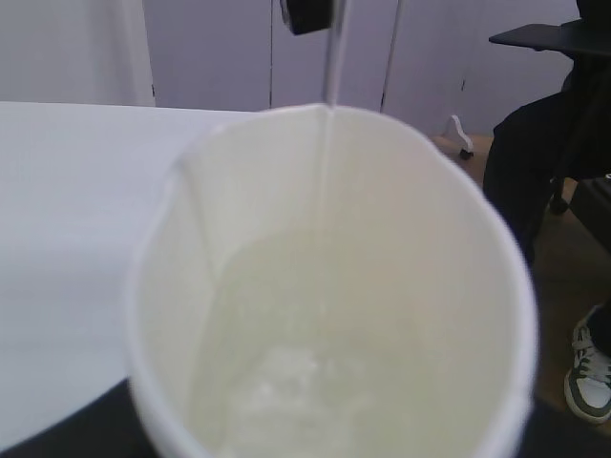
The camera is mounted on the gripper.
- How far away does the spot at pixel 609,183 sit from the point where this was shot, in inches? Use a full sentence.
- The spot at pixel 609,183 has a depth from the camera of 10.6 inches.
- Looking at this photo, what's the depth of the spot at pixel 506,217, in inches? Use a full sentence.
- The spot at pixel 506,217 is at a depth of 37.0 inches.
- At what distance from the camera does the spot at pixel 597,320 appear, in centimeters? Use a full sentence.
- Along the camera's viewing axis, the spot at pixel 597,320 is 104.6 centimeters out.
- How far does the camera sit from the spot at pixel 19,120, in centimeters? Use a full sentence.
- The camera is separated from the spot at pixel 19,120 by 41.7 centimeters.
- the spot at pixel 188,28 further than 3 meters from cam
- No.
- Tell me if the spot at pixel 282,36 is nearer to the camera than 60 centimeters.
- No.
